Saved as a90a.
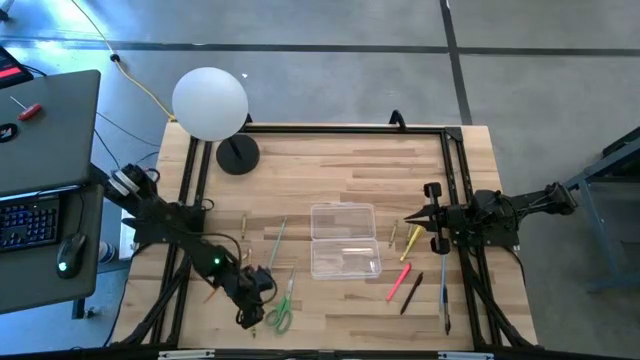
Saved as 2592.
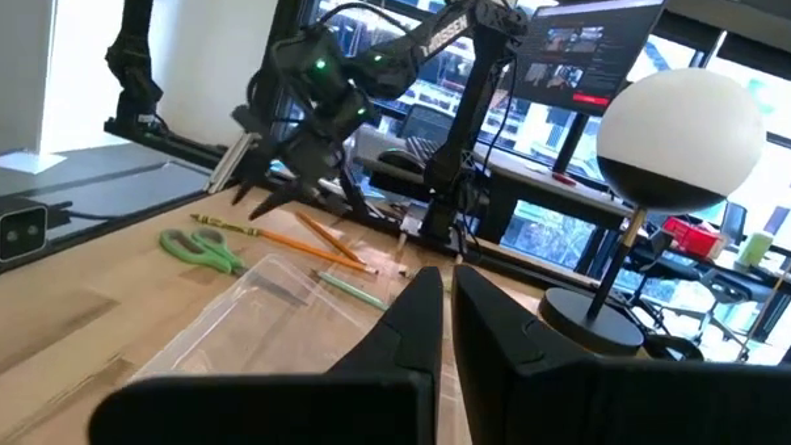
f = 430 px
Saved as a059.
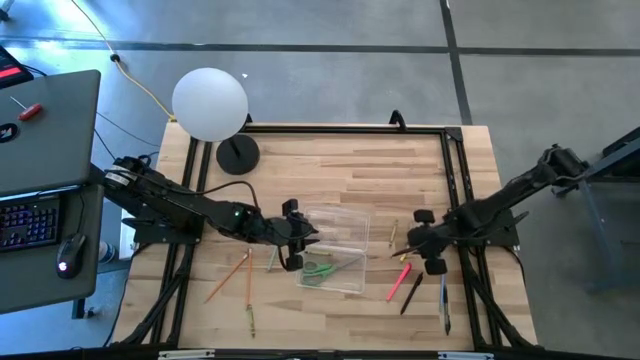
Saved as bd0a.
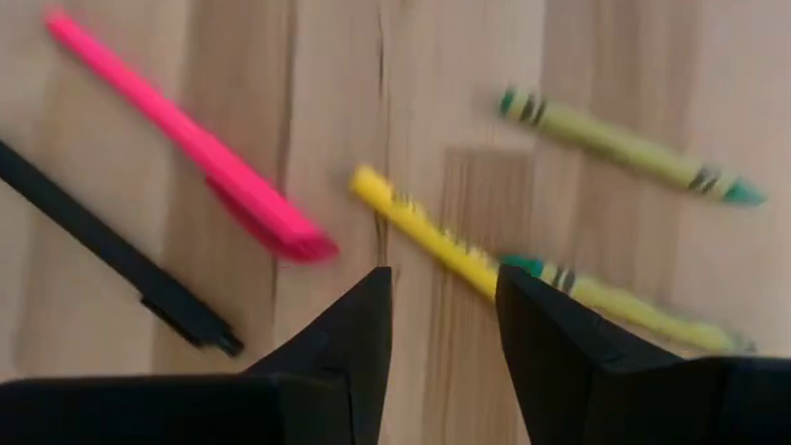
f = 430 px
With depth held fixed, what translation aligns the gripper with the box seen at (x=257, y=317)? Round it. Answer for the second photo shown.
It needs 15 cm to the left and 19 cm down.
